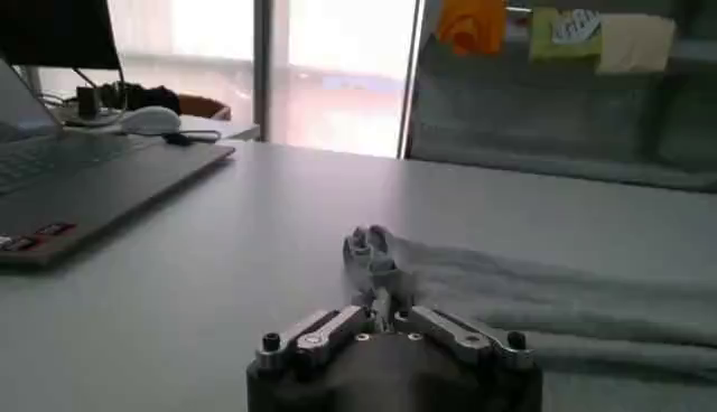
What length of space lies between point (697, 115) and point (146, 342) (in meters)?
1.790

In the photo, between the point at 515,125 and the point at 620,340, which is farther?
the point at 515,125

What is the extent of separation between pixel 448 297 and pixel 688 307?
6.79 inches

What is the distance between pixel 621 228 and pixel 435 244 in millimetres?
240

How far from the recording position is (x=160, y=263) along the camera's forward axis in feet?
0.803

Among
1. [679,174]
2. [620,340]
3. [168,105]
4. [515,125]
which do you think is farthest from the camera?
[168,105]

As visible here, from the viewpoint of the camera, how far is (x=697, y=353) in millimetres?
191

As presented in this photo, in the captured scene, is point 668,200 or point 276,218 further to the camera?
point 668,200

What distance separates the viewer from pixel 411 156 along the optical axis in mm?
1189

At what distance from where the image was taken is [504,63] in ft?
4.599

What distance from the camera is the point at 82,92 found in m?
0.724

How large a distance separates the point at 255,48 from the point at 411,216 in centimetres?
161.7

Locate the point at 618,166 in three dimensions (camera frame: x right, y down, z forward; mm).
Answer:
(802, -138, 1134)

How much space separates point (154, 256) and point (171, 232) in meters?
0.043

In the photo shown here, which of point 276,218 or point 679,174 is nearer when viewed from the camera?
point 276,218

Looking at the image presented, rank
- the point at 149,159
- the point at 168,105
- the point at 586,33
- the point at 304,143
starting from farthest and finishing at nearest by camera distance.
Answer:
the point at 304,143 → the point at 168,105 → the point at 586,33 → the point at 149,159

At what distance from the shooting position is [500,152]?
117.5 cm

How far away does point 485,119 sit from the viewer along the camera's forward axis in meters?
1.478

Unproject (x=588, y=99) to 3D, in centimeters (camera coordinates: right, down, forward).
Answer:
(88.4, -43.1, 141.5)

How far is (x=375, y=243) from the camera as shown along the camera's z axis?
10.98 inches

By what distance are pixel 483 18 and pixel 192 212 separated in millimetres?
1013

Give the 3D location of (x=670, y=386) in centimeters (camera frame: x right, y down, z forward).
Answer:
(15.3, 8.7, 18.1)

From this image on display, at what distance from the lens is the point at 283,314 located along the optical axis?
0.207 metres
